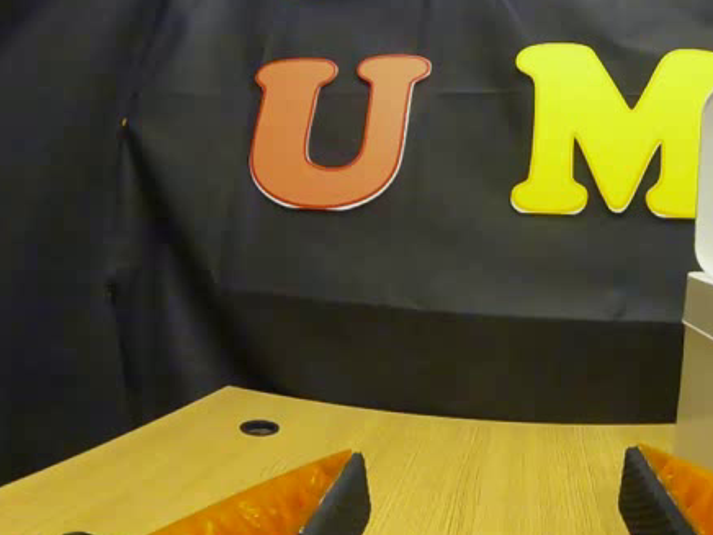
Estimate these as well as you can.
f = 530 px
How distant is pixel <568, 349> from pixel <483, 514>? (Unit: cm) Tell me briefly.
The Euclidean distance from pixel <483, 514> to pixel <568, 349> measures 31.7 cm.

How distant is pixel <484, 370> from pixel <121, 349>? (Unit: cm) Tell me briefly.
The Euclidean distance from pixel <121, 349> to pixel <484, 370> measures 60.4 cm.

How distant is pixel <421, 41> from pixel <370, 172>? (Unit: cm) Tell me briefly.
The Euclidean distance from pixel <370, 172> to pixel <421, 41> measures 25.3 cm.

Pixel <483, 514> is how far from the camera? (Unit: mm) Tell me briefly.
Pixel <483, 514> has a depth from the camera of 441 mm.

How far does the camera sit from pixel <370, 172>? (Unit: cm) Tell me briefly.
Measured from the camera, pixel <370, 172> is 75.5 cm away.

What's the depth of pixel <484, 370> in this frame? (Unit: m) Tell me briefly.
Pixel <484, 370> lies at roughly 0.703 m from the camera.

